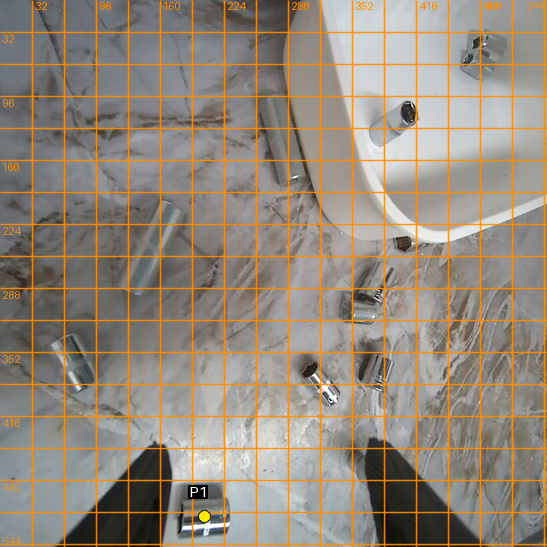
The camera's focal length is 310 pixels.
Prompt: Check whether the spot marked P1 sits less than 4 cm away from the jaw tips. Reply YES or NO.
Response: NO

